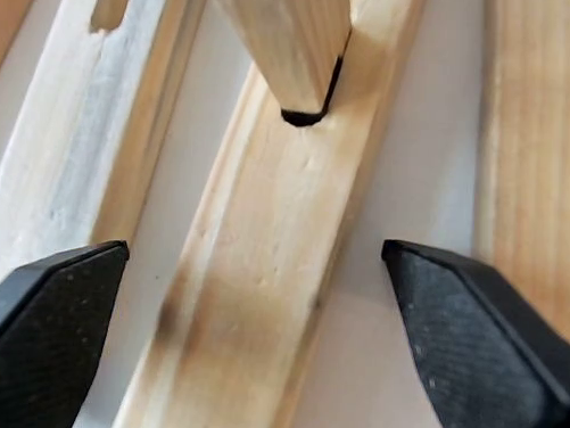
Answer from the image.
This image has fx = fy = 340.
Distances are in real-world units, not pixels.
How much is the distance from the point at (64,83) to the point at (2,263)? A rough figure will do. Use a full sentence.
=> From the point at (64,83) to the point at (2,263) it is 6 cm.
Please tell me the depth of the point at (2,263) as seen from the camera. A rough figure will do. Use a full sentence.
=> Relative to the camera, the point at (2,263) sits at a depth of 10 cm.
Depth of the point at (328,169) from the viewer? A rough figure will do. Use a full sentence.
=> The point at (328,169) sits 9 cm from the camera.
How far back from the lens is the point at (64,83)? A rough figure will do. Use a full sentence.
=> From the viewpoint of this photo, the point at (64,83) is 11 cm away.
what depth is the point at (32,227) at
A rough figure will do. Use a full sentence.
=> The range from the camera to the point at (32,227) is 10 cm.
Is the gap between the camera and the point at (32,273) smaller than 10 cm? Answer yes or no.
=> Yes.
